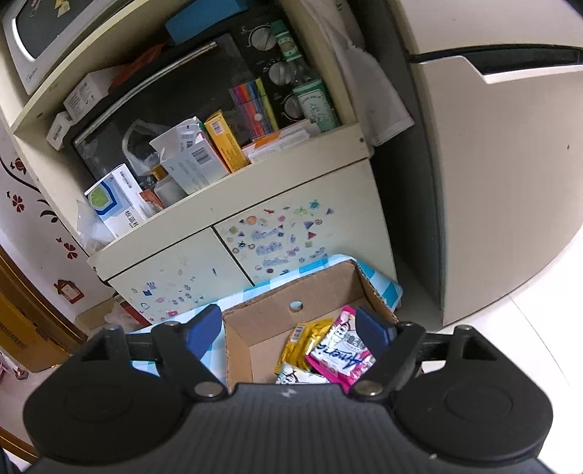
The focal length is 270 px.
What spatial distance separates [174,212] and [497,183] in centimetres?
50.2

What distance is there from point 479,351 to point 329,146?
0.349 meters

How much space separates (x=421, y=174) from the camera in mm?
387

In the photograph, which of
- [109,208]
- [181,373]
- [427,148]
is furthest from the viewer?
[109,208]

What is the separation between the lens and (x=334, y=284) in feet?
1.151

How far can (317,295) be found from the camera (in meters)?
0.356

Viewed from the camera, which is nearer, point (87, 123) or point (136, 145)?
point (87, 123)

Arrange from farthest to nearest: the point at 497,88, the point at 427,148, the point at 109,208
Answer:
the point at 109,208 → the point at 427,148 → the point at 497,88

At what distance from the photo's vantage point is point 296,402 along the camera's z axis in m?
0.052

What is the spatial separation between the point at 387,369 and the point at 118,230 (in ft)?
1.636

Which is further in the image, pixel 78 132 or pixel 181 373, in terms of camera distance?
pixel 78 132

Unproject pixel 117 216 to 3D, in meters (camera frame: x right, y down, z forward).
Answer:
(-0.303, -0.055, 0.411)

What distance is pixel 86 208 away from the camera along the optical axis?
377 mm

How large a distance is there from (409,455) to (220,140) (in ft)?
1.335

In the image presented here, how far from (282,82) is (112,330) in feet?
1.382

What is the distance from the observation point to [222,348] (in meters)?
0.412

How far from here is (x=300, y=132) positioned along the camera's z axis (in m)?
0.369

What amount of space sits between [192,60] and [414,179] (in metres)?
0.422

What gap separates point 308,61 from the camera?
344mm

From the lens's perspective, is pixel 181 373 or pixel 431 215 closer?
pixel 181 373

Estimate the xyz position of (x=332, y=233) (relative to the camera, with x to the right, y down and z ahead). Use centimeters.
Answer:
(7.3, -2.3, 45.6)

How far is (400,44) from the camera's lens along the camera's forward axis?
0.799 feet

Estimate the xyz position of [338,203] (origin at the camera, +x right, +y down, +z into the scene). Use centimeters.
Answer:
(7.8, -6.9, 42.4)
